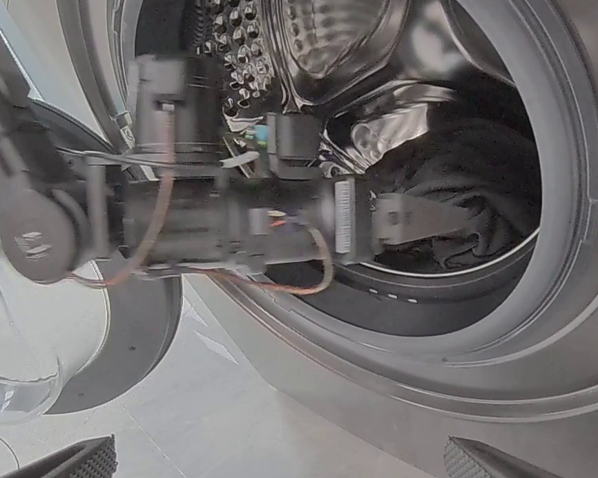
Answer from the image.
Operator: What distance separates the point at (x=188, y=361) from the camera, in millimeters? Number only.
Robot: 789
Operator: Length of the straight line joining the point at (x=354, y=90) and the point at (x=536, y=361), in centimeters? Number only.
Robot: 40.7
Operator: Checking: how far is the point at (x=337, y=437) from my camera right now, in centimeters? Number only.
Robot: 52.4
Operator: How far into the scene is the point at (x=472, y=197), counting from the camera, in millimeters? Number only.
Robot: 273
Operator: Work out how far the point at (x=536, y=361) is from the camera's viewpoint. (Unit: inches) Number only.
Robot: 6.9
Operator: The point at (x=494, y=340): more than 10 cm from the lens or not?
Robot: Yes
